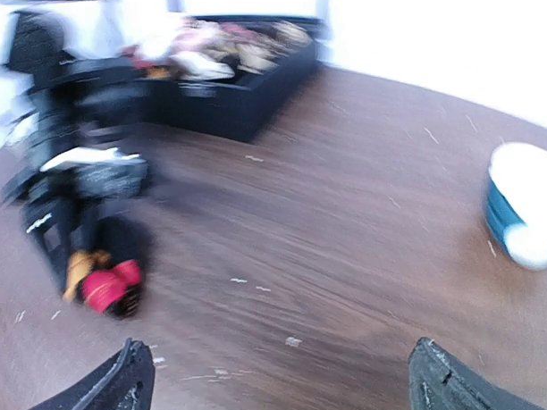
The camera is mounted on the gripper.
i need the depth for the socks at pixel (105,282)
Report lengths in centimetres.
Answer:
21.0 centimetres from the camera.
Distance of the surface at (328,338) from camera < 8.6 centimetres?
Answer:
No
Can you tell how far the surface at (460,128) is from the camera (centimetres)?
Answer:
The camera is 35.2 centimetres from the surface at (460,128).
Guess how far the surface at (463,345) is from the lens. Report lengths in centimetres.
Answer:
Around 17.8 centimetres.
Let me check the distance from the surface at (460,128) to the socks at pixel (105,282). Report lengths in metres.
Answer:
Roughly 0.446 metres in a straight line.
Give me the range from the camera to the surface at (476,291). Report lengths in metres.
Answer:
I'd estimate 0.204 metres.
